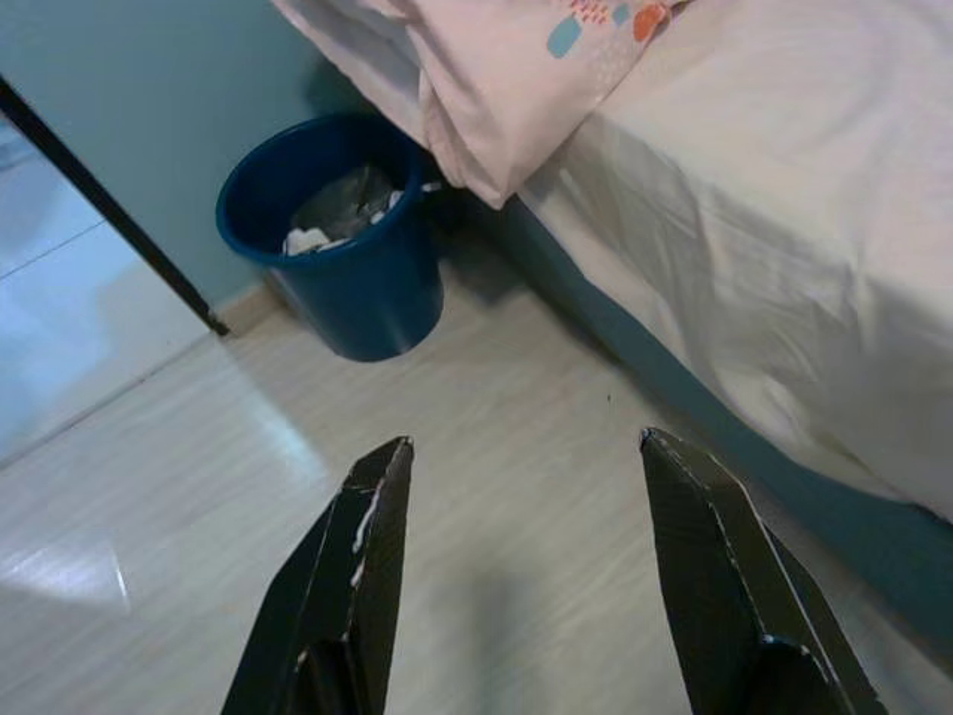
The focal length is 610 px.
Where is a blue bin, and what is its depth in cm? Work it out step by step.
Position in the image: (368, 291)
Edges: (267, 140), (439, 313)
Apparent size = √((439 - 267)² + (313 - 140)²) = 244 px
Real size ≈ 36.4 cm
Depth = focal length · real size / apparent size = 610 · 36.4 / 244 = 91.0 cm
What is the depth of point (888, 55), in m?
0.50
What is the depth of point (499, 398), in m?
0.91
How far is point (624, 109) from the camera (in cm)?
55.0
